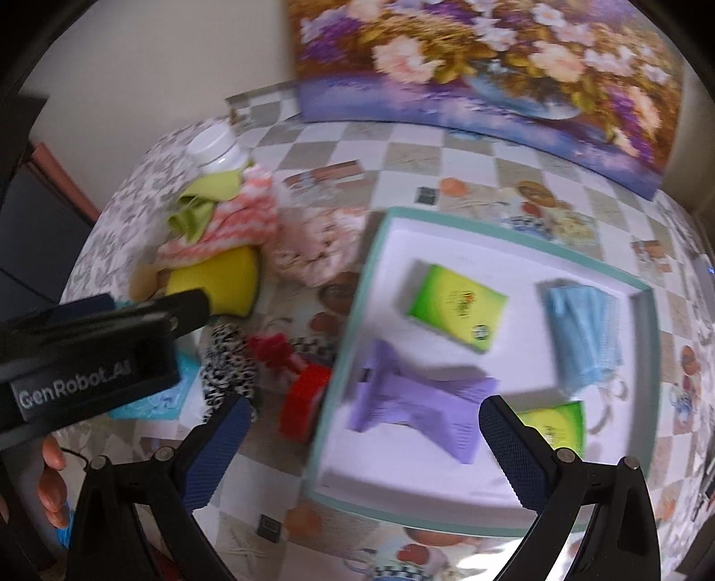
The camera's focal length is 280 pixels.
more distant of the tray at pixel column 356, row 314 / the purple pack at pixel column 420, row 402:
The tray
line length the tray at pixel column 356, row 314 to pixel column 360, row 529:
17 cm
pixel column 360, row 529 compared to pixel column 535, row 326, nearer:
Pixel column 360, row 529
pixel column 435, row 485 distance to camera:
17 cm
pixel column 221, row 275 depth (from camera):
22 cm
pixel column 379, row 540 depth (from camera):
16 cm
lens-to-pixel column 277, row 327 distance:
23 cm
